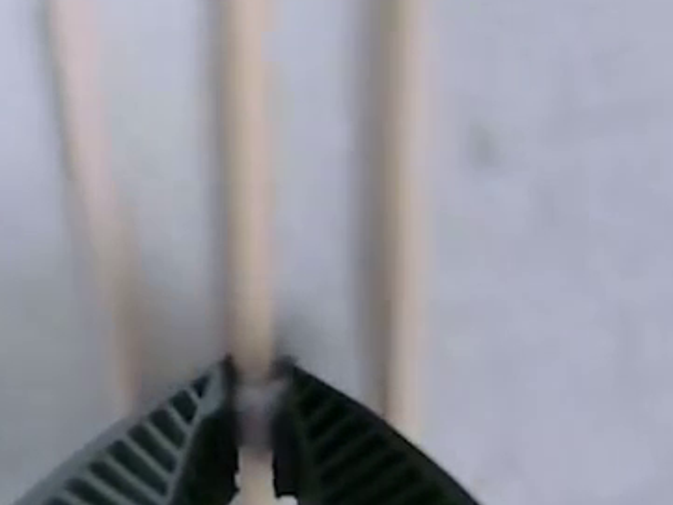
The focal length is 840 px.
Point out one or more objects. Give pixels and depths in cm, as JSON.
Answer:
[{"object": "single chopstick", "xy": [245, 73], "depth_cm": 12.1}]

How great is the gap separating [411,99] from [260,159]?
0.024m

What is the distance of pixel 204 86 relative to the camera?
0.398ft

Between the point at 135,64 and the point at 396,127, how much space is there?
39 mm

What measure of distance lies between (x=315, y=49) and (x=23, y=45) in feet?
0.139

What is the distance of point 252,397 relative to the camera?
5.25 inches

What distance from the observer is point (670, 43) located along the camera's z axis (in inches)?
4.70

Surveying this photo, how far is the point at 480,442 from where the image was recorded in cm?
13.9

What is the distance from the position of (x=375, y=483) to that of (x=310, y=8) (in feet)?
0.213

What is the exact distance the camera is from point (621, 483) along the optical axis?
141 millimetres

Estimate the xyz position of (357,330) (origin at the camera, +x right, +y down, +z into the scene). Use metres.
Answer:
(0.003, 0.012, 0.134)

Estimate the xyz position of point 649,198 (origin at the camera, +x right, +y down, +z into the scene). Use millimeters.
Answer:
(46, -8, 126)

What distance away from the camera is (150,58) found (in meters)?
0.120

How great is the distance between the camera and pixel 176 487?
10.1 cm

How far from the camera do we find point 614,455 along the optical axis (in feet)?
0.459
